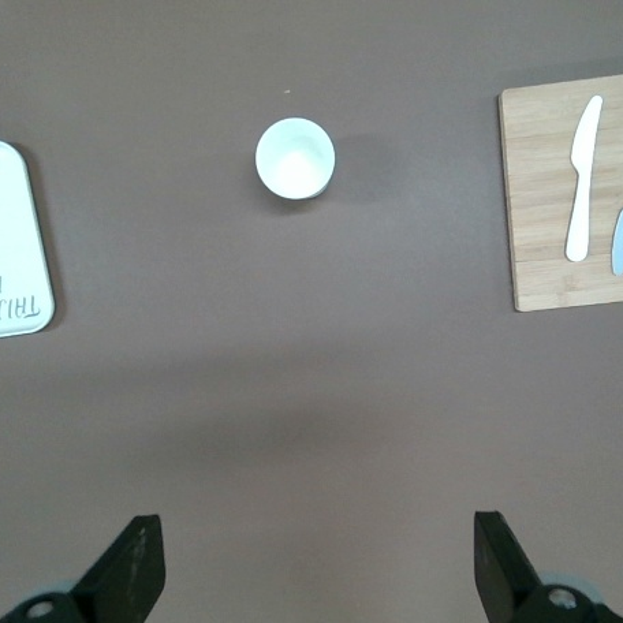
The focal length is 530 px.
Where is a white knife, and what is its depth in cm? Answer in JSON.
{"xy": [585, 137], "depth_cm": 56.2}
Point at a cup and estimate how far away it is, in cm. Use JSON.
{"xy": [293, 150], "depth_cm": 55.5}
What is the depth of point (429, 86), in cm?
57.5
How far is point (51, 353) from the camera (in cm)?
62.7
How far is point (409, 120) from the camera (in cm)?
58.1
